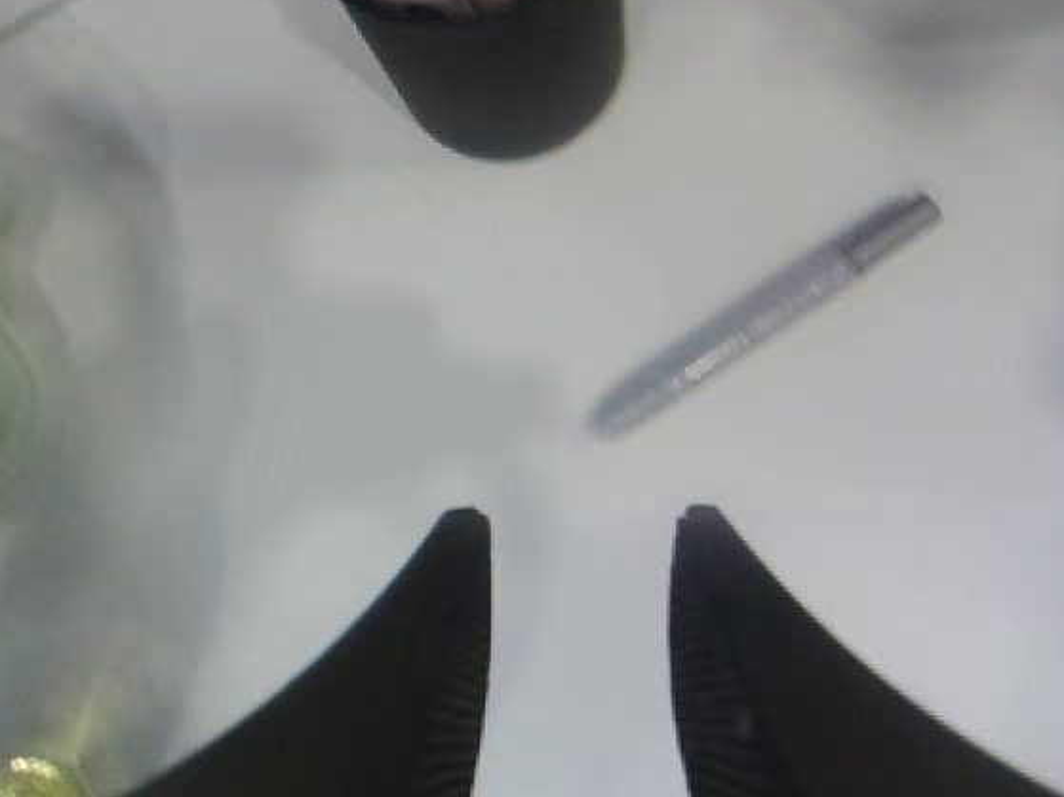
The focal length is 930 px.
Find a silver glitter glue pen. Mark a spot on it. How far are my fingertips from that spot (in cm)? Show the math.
Where the fingertips would meet: pixel (582, 571), depth ≈ 12.0 cm
Silver glitter glue pen: pixel (769, 311), depth ≈ 30.1 cm
Ahead = object depth − fingertip depth = 30.1 − 12.0 = 18.1 cm
Right of the fingertips ≈ 6.4 cm
Down from the fingertips ≈ -3.6 cm
Total distance = √(ahead² + right² + down²) = √(18.1² + 6.4² + (-3.6)²) = 19.5 cm
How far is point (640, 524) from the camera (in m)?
0.296
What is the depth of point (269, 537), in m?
0.306
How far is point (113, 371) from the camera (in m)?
0.319
